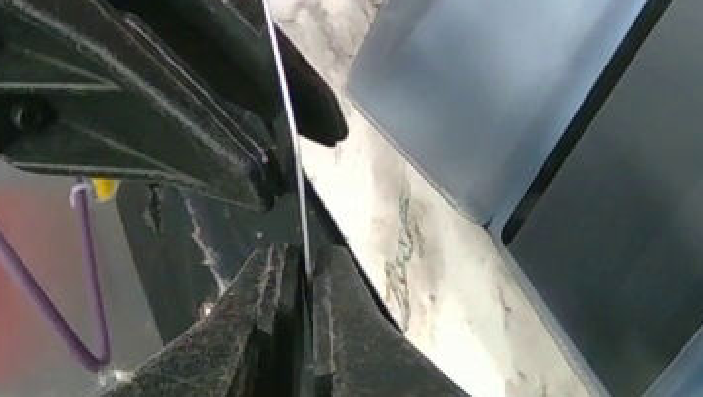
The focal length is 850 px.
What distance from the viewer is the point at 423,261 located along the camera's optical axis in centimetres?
24.8

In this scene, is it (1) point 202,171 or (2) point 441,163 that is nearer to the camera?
(1) point 202,171

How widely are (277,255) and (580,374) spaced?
0.084m

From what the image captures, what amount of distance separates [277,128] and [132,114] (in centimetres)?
3.2

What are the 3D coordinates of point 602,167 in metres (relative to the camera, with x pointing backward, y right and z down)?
(-0.182, 0.053, -0.007)

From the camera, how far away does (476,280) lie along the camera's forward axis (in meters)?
0.228

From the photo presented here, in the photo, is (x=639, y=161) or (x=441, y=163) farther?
(x=441, y=163)

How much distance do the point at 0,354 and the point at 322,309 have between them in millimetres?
622

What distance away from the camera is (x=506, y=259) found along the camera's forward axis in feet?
0.681

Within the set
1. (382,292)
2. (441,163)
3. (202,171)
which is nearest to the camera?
(202,171)

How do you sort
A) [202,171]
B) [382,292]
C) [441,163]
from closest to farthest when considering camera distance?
[202,171], [441,163], [382,292]

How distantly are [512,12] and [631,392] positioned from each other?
91 millimetres

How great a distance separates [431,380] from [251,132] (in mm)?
85

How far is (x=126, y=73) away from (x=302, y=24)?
165 mm

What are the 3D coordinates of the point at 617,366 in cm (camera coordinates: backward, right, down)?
(-17.5, 5.4, 3.4)

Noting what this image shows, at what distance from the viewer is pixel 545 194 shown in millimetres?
196

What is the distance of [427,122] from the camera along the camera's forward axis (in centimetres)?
22.9

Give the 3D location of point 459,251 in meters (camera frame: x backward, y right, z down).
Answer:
(-0.235, 0.030, 0.014)

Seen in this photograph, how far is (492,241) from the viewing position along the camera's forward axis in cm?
21.1

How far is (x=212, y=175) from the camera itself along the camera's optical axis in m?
0.166

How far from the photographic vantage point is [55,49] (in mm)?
169

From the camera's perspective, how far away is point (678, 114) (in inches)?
6.54
